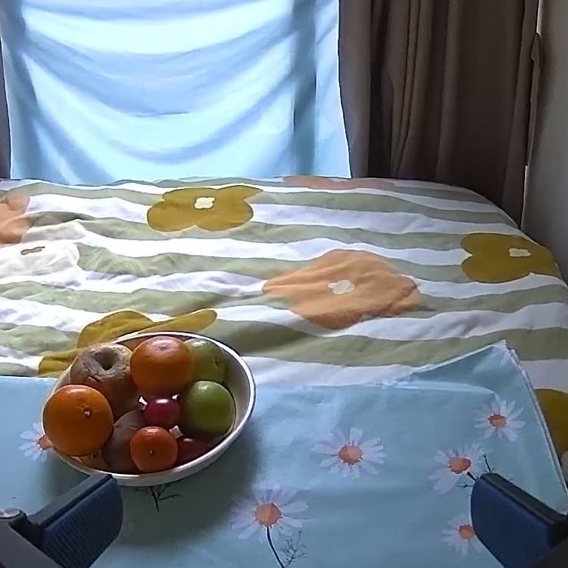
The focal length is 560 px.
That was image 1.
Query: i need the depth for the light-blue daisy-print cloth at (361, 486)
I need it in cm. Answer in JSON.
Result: {"result_cm": 46.2}
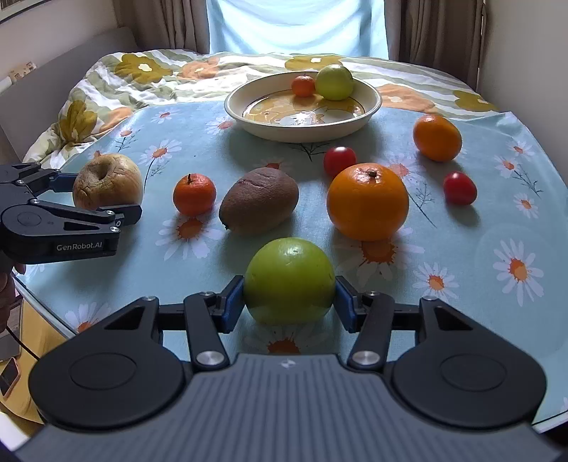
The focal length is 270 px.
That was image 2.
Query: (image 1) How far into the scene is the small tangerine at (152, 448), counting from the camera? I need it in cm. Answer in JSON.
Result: {"result_cm": 43.2}
